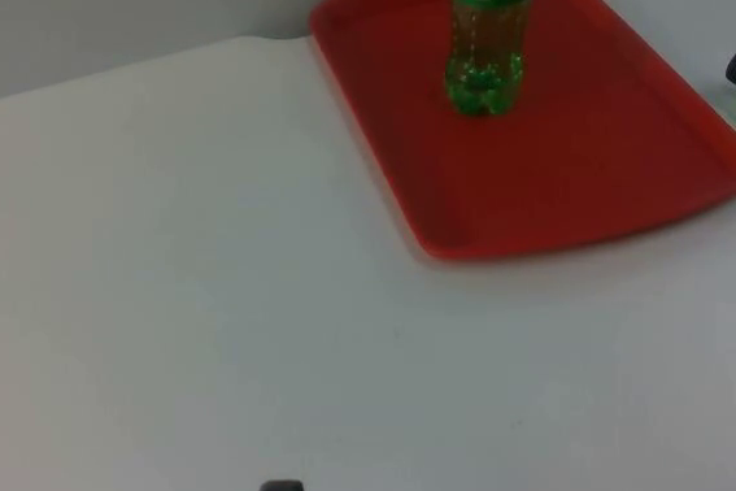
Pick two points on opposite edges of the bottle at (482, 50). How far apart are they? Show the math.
Real span ~ 5.4 cm
Edges: (452, 48), (522, 54)
Span in the image = sqrt((522 - 452)**2 + (54 - 48)**2) = 70 px
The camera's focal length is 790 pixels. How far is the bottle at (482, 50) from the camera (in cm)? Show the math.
Depth = focal length * real span / span in the image = 790 * 5.4 / 70 = 60.9 cm
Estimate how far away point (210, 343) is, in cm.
51.5
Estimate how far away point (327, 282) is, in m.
0.543
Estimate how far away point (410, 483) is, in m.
0.440
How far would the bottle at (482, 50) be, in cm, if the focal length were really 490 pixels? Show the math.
Depth = focal length * real span / span in the image = 490 * 5.4 / 70 = 37.8 cm
